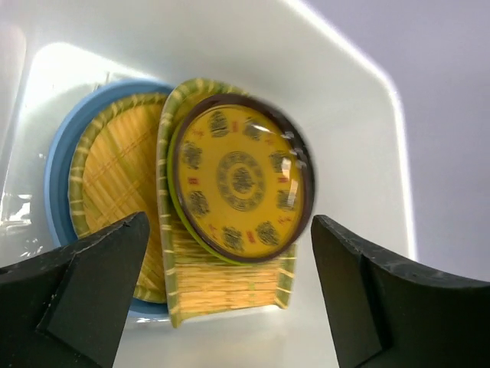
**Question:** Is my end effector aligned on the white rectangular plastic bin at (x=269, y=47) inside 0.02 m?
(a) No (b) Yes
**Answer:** (a)

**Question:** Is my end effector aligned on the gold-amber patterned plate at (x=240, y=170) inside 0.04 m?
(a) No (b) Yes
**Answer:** (a)

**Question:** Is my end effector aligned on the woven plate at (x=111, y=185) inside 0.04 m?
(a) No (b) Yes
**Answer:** (a)

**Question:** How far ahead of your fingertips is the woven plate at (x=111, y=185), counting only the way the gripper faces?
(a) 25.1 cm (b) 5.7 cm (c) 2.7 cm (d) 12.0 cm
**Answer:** (b)

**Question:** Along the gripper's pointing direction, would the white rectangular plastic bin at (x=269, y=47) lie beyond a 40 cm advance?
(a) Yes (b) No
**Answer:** (b)

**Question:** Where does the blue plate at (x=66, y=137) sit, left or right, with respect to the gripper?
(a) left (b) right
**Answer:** (a)

